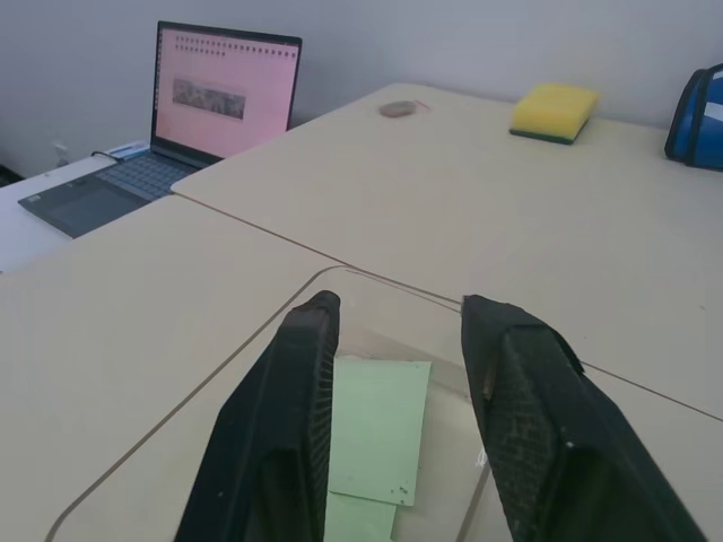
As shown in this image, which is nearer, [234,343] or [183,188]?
[234,343]

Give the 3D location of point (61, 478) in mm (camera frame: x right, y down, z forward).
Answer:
(-140, 96, 205)

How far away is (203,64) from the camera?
2.611 ft

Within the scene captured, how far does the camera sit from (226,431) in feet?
0.21

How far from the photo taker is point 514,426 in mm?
70

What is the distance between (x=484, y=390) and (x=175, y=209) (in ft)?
1.26

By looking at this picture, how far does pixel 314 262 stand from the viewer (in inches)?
13.29

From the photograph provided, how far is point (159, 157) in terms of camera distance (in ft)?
2.71

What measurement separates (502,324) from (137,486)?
0.20 meters

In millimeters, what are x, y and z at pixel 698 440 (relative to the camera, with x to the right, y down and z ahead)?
(170, 84, 222)

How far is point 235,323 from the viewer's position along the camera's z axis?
28.6cm

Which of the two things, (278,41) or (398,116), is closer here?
(398,116)

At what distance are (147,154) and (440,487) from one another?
83.7 cm

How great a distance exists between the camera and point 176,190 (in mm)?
437

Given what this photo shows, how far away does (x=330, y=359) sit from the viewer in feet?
0.26

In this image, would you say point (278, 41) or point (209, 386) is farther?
point (278, 41)

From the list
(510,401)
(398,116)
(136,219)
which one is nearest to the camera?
(510,401)

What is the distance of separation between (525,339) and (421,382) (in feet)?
0.55

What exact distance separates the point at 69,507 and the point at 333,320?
0.623 ft

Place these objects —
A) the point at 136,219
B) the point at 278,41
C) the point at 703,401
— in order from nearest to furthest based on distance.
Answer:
the point at 703,401 → the point at 136,219 → the point at 278,41

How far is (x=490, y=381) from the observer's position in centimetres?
7.8

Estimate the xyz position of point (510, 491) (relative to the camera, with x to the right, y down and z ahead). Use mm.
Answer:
(24, 36, 72)
